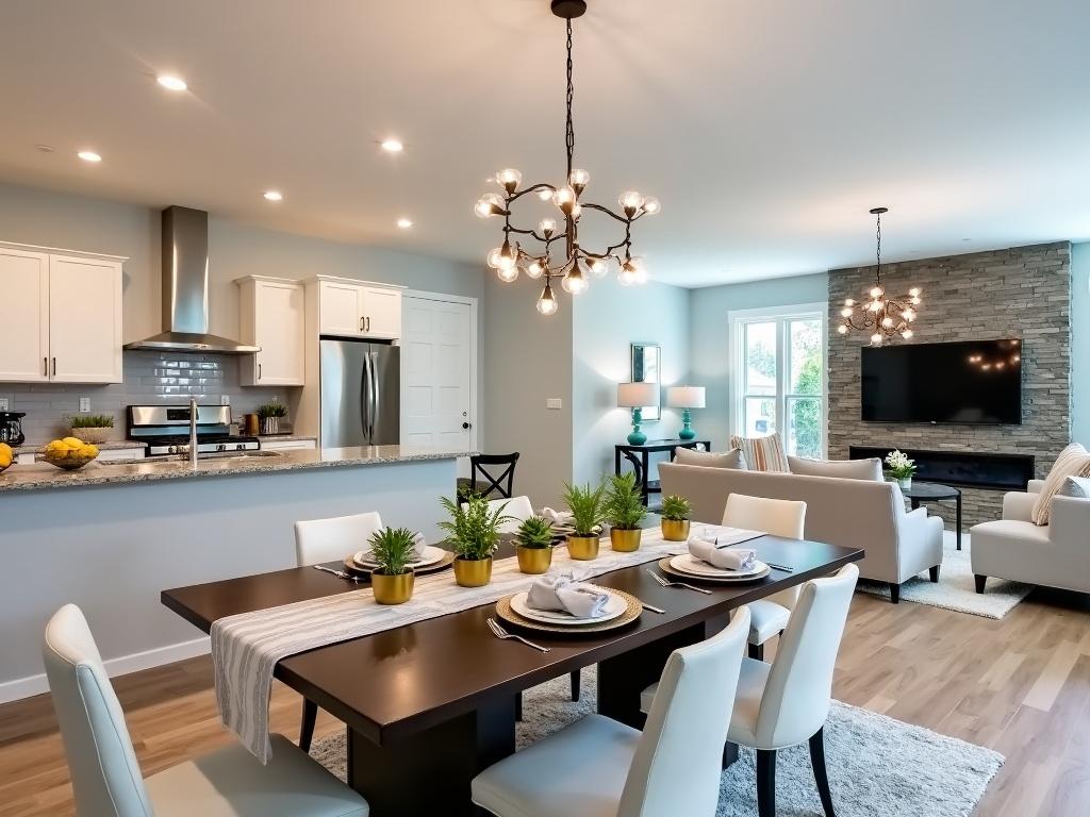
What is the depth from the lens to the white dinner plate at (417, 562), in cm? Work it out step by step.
Edge pixels: (352, 562), (451, 556)
Physical size parallel to the image plane ≈ 30.9 cm
Size in the image = √((451 - 352)² + (562 - 556)²) = 99 px
Focal length ≈ 700 px
Depth = focal length × physical size / size in the image = 700 × 30.9 / 99 = 218.5 cm
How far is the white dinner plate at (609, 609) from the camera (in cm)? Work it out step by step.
Edge pixels: (510, 608), (628, 607)
Physical size parallel to the image plane ≈ 27.8 cm
Size in the image = √((628 - 510)² + (608 - 607)²) = 118 px
Depth = focal length × physical size / size in the image = 700 × 27.8 / 118 = 164.9 cm
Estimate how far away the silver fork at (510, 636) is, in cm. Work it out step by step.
Edge pixels: (486, 619), (547, 652)
Physical size parallel to the image plane ≈ 15.6 cm
Size in the image = √((547 - 486)² + (652 - 619)²) = 69 px
Depth = focal length × physical size / size in the image = 700 × 15.6 / 69 = 158.3 cm
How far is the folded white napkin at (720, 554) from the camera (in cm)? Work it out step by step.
Edge pixels: (687, 545), (753, 564)
Physical size parallel to the image plane ≈ 20.4 cm
Size in the image = √((753 - 687)² + (564 - 545)²) = 69 px
Depth = focal length × physical size / size in the image = 700 × 20.4 / 69 = 207.0 cm
